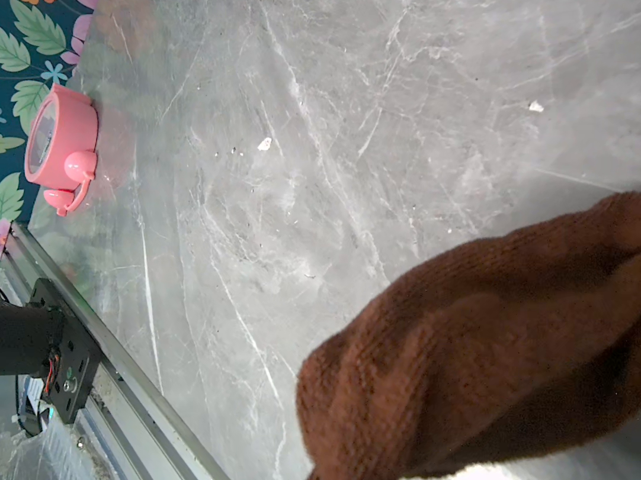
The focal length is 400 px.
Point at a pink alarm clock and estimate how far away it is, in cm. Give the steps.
Location: (60, 145)
Edges: (53, 207), (72, 90)
Span in the image = √((72 - 53)² + (207 - 90)²) = 119 px
Physical span ≈ 13.7 cm
Depth = focal length × physical span / span in the image = 400 × 13.7 / 119 = 46.1 cm
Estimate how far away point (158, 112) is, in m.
0.389
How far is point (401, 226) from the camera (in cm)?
19.8
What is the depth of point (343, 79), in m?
0.240
